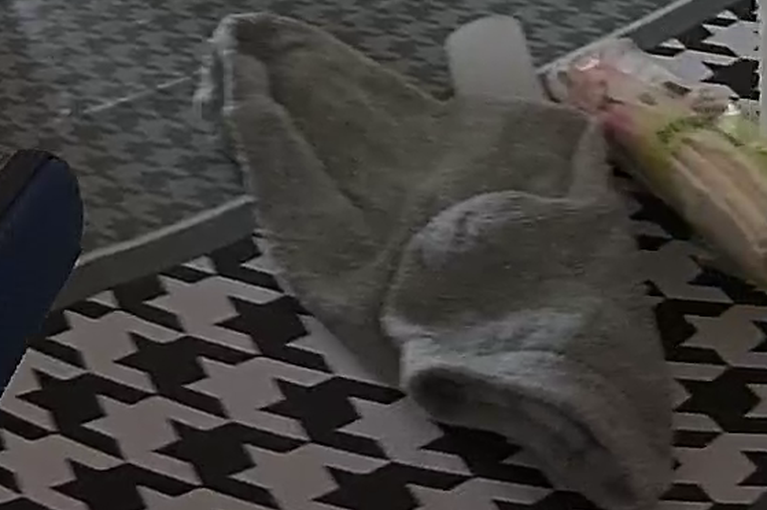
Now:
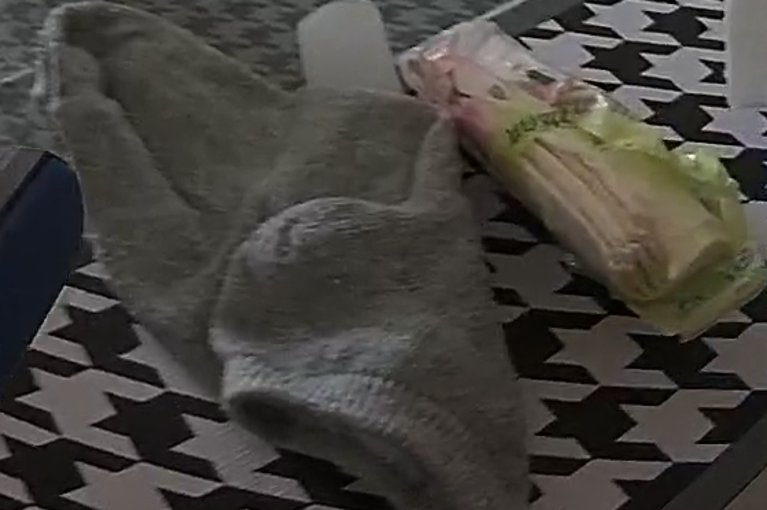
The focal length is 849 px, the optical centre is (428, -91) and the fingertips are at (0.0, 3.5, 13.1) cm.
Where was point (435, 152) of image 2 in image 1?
[592, 152]
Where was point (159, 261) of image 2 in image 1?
[329, 254]
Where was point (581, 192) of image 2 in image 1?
[726, 186]
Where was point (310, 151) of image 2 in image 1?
[474, 152]
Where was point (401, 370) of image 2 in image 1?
[571, 345]
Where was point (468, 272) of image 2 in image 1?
[626, 258]
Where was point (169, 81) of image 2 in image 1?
[330, 89]
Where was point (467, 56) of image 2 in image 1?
[613, 67]
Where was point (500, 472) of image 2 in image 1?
[652, 439]
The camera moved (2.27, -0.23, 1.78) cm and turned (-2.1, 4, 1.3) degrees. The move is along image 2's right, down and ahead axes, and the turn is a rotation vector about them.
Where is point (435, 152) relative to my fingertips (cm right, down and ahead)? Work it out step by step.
In image 1: (592, 152)
Lens distortion: too large to triangulate
Estimated depth ≈ 16.4 cm
Right of the camera = (x − centre x) × depth / focal length = (435 − 428) × 16.4 / 849 = 0.1 cm
Down from the camera = (y − centre y) × depth / focal length = (152 − (-91)) × 16.4 / 849 = 4.7 cm
From the fingertips = (right, down, depth) − fingertips = (0.1, 4.7, 16.4) − (0.0, 3.5, 13.1) = (0.1, 1.2, 3.3) cm
Between the fingers? no
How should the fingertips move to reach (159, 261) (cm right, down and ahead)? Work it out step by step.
In image 1: (329, 254)
Lens distortion: too large to triangulate
Estimated depth ≈ 15.6 cm
Right of the camera ≈ -5.5 cm
Down from the camera ≈ 7.2 cm
From the fingertips = (right, down, depth) − fingertips = (-5.5, 7.2, 15.6) − (0.0, 3.5, 13.1) = (-5.5, 3.7, 2.5) cm
Between the fingers? no
